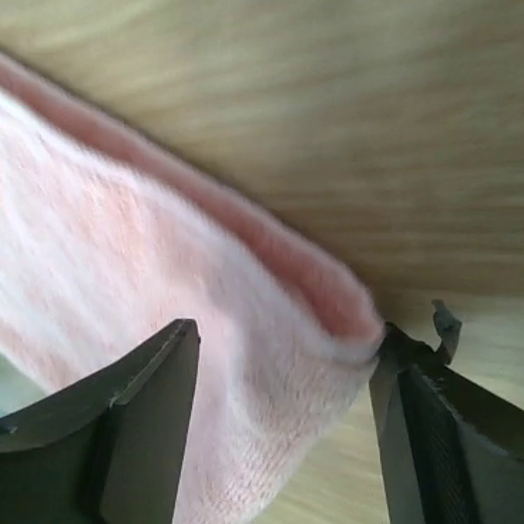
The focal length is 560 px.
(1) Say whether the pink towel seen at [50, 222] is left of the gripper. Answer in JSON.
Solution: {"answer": true}
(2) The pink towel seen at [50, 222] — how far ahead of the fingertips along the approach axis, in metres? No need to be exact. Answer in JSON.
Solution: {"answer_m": 0.05}
